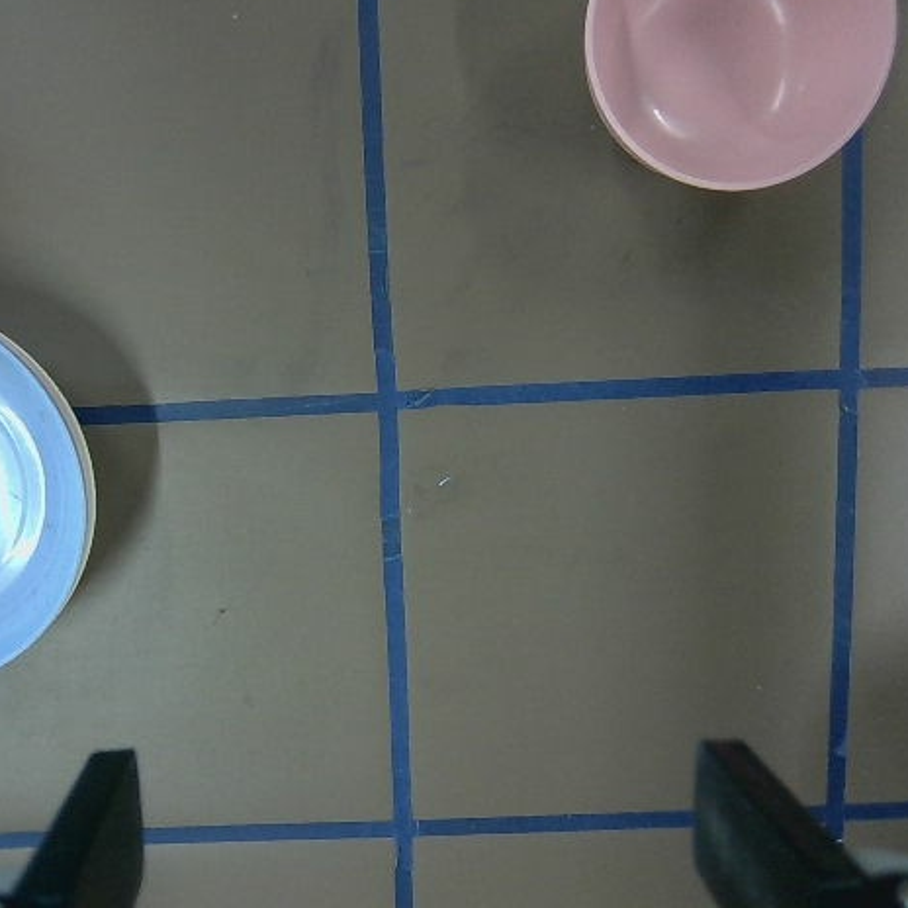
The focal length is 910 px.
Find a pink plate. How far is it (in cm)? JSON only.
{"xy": [734, 77], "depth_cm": 44.0}
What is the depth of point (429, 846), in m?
0.510
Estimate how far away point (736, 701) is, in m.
0.493
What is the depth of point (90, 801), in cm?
12.7
